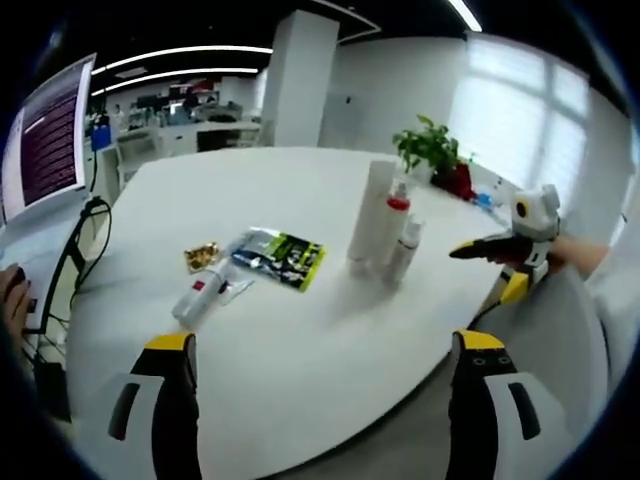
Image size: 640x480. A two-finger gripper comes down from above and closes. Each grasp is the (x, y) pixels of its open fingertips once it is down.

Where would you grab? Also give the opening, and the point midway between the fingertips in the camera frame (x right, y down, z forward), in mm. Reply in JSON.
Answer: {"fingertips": [[192, 279], [227, 302]], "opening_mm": 75, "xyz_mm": [-163, 73, 261]}

